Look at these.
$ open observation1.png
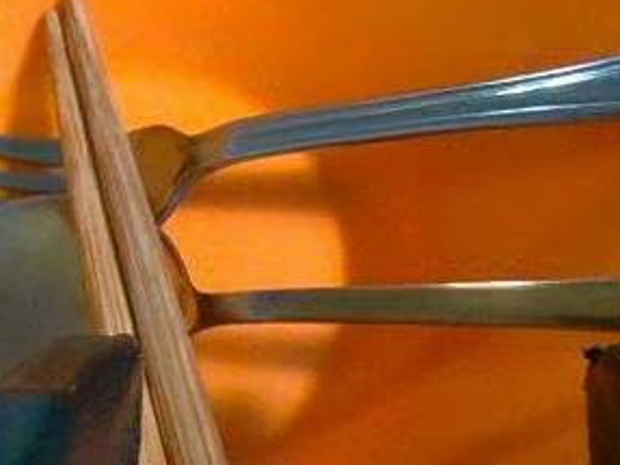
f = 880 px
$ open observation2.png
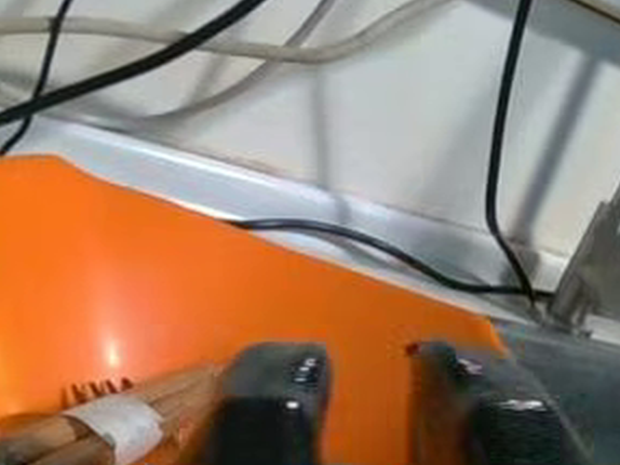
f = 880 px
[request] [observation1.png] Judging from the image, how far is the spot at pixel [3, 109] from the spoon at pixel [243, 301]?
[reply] The 3D distance between the spot at pixel [3, 109] and the spoon at pixel [243, 301] comes to 6.6 cm.
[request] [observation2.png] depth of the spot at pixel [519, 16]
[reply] The spot at pixel [519, 16] has a depth from the camera of 45.3 cm.
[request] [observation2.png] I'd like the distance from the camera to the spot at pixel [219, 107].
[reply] The depth of the spot at pixel [219, 107] is 50.7 cm.
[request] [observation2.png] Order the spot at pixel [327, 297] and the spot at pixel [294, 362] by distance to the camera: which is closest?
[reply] The nearer to the camera, of the spot at pixel [327, 297] and the spot at pixel [294, 362], is the spot at pixel [294, 362].
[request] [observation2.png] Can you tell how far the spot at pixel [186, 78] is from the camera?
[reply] The spot at pixel [186, 78] sits 49.0 cm from the camera.
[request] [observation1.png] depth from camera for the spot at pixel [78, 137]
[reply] The spot at pixel [78, 137] has a depth from the camera of 14.4 cm.
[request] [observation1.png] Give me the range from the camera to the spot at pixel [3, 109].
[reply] The distance between the lens and the spot at pixel [3, 109] is 16.9 cm.
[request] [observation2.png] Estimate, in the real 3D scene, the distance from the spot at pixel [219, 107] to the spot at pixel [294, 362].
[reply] The spot at pixel [219, 107] and the spot at pixel [294, 362] sit about 42.2 cm from each other.
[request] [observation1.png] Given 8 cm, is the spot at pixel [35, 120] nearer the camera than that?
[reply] no
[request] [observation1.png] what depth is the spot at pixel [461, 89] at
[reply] From where the picture was taken, the spot at pixel [461, 89] is about 13.1 cm away.
